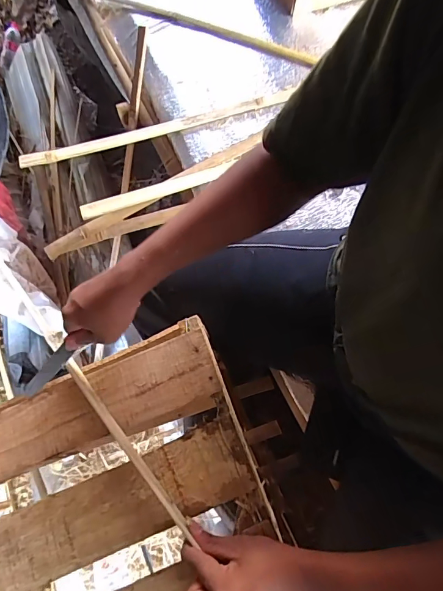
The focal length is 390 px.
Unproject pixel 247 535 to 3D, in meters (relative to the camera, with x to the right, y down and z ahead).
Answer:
(0.027, 0.250, 0.421)

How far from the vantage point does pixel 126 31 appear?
0.938 meters

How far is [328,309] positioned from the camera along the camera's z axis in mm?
559

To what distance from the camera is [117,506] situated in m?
0.468

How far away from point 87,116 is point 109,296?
1409mm

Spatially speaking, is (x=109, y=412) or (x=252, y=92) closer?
(x=109, y=412)

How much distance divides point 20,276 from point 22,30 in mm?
1445

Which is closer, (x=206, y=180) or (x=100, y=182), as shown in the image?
(x=206, y=180)

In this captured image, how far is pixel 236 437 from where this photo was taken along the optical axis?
0.471 meters

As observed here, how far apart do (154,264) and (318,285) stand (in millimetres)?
243

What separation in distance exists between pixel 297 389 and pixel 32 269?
0.812 m

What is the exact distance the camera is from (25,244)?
105.3cm

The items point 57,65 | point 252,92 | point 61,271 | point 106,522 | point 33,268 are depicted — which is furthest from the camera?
point 57,65

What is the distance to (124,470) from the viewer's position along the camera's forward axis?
483 mm

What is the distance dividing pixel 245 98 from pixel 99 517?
2.632ft

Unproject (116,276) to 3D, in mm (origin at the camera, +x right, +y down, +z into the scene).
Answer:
(-116, -22, 436)

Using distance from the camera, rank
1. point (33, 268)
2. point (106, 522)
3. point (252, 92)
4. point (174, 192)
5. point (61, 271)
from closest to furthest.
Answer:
point (106, 522) → point (174, 192) → point (252, 92) → point (33, 268) → point (61, 271)

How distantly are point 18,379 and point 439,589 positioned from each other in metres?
1.077

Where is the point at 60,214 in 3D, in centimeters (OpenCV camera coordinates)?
(-53.8, -27.1, 131.1)

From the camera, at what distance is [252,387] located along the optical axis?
833 millimetres

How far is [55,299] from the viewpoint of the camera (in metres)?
1.204

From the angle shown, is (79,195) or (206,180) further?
(79,195)

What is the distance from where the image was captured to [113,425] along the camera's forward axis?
0.488 m
